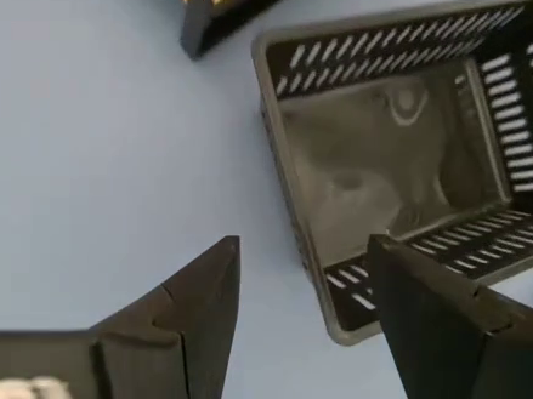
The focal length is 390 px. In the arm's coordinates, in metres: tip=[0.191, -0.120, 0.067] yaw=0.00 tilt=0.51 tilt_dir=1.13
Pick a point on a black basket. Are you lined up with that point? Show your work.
Black basket: pixel (486, 58)
Where the gripper would land: (249, 238)
Gap right in the image ≈ 0.129 m
Gap up in the image ≈ 0.097 m
Image right, in the arm's axes = (cos(yaw), sin(yaw)) = (cos(0.00), sin(0.00)) = (1.000, 0.000)
Image up, in the arm's axes = (-sin(yaw), cos(yaw)) = (0.000, 1.000)
Move = gap right · image right + gap up · image up = 0.129 · (1.000, 0.000) + 0.097 · (0.000, 1.000) = (0.129, 0.097) m
New position = tip + move = (0.191, -0.120) + (0.129, 0.097) = (0.320, -0.023) m
Distance to move = √(0.129² + 0.097²) = 0.161 m
Lined up (within 0.02 m)? 0.161 ≥ 0.02, so no
